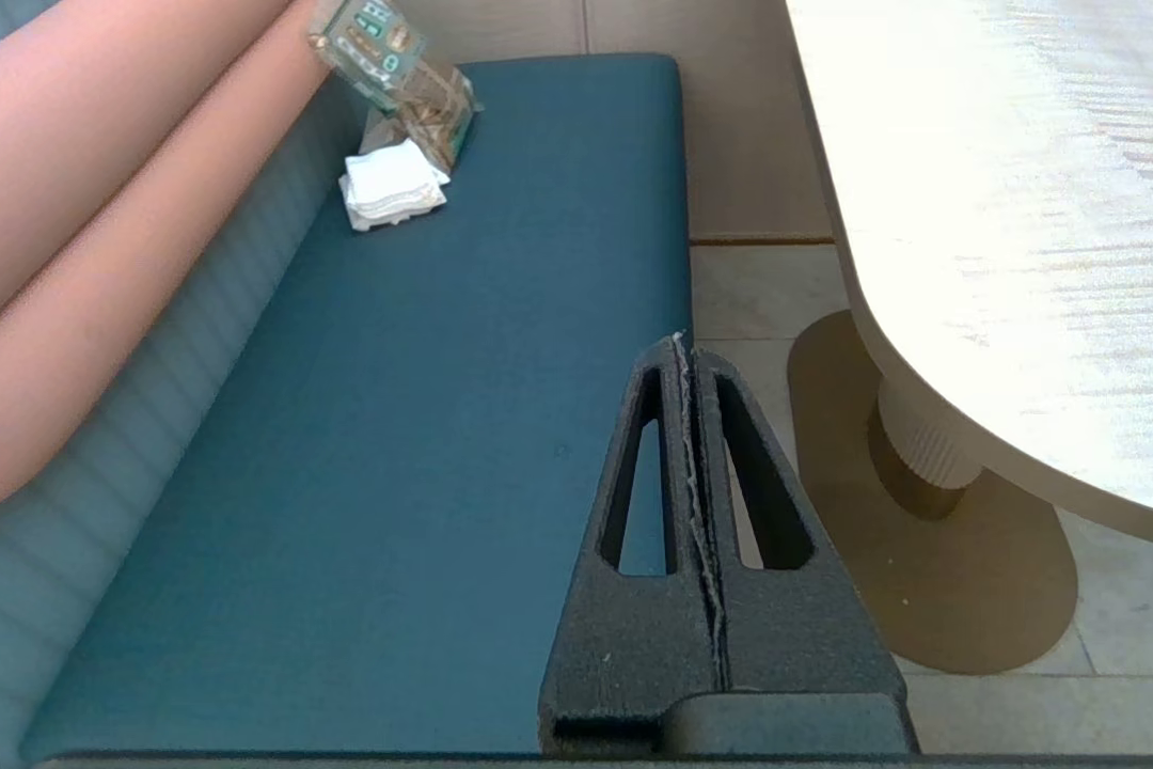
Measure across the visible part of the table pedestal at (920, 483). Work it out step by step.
Physical size ≈ 72.9 cm
Edges: (832, 315), (1017, 666)
Size in the image = √((1017 − 832)² + (666 − 315)²) = 397 px
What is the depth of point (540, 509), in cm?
67.1
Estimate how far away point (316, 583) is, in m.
0.634
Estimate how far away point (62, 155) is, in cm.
56.6
